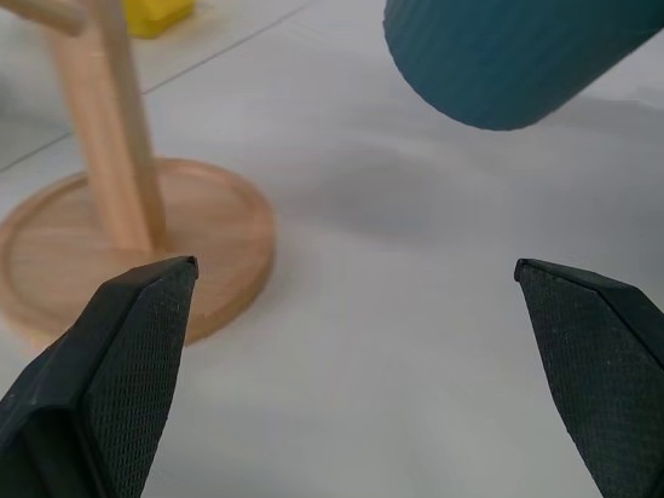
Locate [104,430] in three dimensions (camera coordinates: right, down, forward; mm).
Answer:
(-29, 23, 61)

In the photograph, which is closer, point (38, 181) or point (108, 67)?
point (108, 67)

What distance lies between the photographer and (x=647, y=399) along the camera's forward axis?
2.54 inches

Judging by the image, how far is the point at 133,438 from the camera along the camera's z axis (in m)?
0.069

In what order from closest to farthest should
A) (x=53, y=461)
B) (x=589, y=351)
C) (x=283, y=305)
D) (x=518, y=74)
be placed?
(x=53, y=461) → (x=589, y=351) → (x=518, y=74) → (x=283, y=305)

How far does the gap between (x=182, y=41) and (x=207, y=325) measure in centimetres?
32.9

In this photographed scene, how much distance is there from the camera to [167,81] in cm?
36.5

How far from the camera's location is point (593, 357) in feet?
0.251

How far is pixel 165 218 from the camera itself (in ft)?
0.763

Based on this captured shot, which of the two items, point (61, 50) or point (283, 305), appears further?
point (283, 305)

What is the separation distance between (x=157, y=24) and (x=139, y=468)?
0.444m

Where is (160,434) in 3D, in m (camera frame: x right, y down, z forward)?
(-0.028, 0.030, 0.078)

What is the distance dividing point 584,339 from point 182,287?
73mm

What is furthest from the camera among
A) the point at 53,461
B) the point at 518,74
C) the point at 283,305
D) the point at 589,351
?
the point at 283,305

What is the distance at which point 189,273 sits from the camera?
9.8 centimetres

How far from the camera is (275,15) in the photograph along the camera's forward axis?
492 mm

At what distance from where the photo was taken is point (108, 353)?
62mm

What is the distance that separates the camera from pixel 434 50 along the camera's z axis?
0.151 metres

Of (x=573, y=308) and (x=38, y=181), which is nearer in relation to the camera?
(x=573, y=308)

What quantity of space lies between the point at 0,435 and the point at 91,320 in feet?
0.059

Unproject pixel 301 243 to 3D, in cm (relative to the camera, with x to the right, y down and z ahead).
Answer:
(-1.5, -0.3, 24.1)

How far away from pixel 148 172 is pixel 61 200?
0.075 m

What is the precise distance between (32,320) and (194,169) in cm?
11.3
